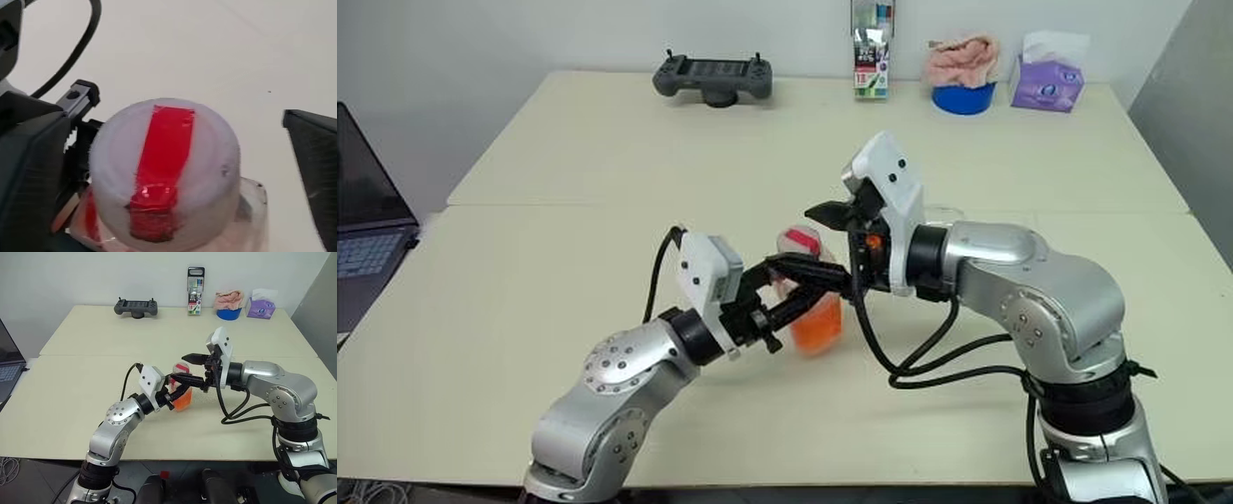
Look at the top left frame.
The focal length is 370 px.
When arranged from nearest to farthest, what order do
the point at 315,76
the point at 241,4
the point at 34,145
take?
the point at 34,145 < the point at 315,76 < the point at 241,4

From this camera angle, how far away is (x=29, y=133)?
7.8 centimetres

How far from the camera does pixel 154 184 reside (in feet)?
0.301

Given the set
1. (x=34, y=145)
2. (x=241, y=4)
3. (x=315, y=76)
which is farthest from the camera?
(x=241, y=4)

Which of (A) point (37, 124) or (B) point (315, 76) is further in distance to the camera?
(B) point (315, 76)

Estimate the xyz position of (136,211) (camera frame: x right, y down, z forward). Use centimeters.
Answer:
(-0.8, 2.1, 9.0)

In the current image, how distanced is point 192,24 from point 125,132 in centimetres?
38.4

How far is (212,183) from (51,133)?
4.1cm

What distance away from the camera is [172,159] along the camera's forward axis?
96 mm

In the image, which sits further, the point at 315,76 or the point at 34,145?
the point at 315,76

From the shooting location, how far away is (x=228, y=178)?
3.75 inches

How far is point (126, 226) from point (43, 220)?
0.024 m

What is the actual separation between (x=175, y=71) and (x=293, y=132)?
1.002 ft

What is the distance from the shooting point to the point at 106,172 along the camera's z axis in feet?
0.315

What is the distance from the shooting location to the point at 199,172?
0.094 m

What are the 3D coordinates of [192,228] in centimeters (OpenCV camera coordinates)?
(0.6, 2.6, 9.5)

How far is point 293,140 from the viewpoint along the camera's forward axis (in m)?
0.099

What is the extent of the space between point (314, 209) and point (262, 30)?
378 mm

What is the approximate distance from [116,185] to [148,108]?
0.027 m

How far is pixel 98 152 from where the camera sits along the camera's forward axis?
102 mm

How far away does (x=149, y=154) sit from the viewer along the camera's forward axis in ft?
0.319

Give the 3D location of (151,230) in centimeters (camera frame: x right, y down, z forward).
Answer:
(-0.4, 2.6, 9.3)

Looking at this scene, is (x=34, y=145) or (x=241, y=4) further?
(x=241, y=4)
